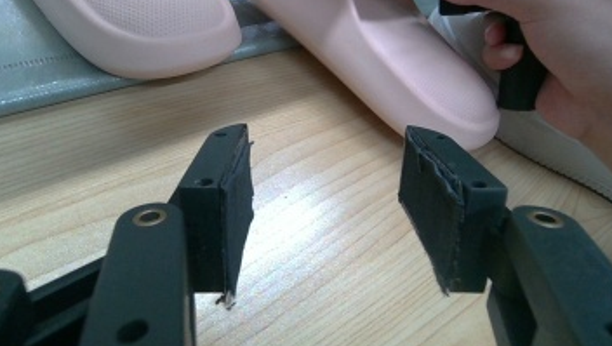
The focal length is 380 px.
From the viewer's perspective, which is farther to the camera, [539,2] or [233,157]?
[539,2]

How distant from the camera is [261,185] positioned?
19.3 centimetres

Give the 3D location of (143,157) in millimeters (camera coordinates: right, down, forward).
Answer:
(-79, -8, 181)

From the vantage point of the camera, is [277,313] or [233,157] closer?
[233,157]

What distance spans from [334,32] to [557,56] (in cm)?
11.5

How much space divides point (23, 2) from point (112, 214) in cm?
14.2

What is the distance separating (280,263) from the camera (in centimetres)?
17.4

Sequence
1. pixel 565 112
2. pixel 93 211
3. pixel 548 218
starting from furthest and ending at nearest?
pixel 565 112 → pixel 93 211 → pixel 548 218

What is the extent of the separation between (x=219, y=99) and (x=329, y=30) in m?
0.07

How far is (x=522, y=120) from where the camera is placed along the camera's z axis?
0.26 m

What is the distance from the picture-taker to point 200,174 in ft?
0.27

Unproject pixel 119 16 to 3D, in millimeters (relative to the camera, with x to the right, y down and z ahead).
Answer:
(-88, -74, 174)

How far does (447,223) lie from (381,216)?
0.12 m

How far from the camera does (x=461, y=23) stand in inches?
10.61

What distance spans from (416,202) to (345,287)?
0.290ft

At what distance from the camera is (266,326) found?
0.16m

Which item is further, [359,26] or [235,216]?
[359,26]

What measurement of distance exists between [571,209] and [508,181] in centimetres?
4.9

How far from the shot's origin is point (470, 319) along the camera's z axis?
0.19 meters

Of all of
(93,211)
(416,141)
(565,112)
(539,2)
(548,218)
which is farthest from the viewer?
(565,112)

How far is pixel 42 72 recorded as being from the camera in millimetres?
183

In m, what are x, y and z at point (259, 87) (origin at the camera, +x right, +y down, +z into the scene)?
(-0.028, -0.052, 0.230)

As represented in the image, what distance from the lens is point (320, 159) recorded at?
0.21m
